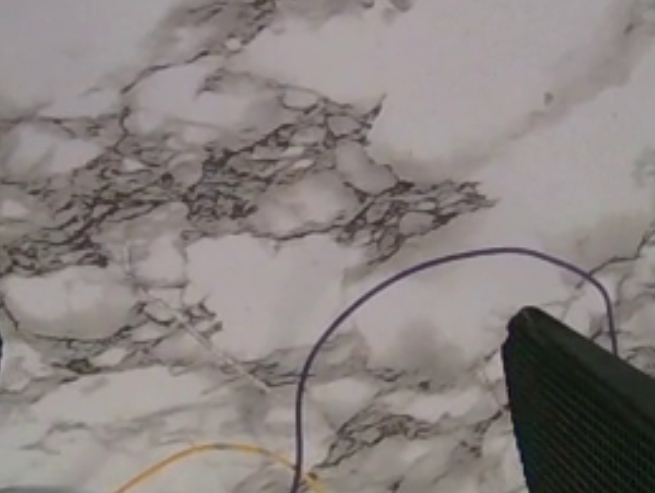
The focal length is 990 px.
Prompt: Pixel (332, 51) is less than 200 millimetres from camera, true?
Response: no

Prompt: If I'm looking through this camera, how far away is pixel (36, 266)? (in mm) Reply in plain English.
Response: The distance between the lens and pixel (36, 266) is 295 millimetres.

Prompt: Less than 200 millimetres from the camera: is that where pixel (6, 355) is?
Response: no

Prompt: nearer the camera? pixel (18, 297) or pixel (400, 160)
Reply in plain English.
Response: Of pixel (400, 160) and pixel (18, 297), the one nearer the lens is pixel (18, 297).

